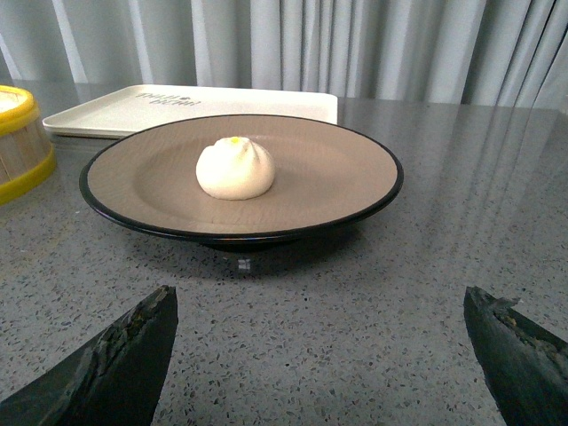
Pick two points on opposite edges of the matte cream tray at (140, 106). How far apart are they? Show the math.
Real size ~ 43.2 cm
Edge pixels: (49, 116), (336, 97)
Size in pixels = sqrt((336 - 49)**2 + (116 - 97)**2) = 288 px
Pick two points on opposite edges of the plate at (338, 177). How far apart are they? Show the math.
Real size ~ 20.4 cm
Edge pixels: (80, 179), (402, 179)
Size in pixels = 402 - 80 = 322 px
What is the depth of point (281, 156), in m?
0.32
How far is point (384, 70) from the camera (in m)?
0.67
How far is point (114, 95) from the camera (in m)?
0.61
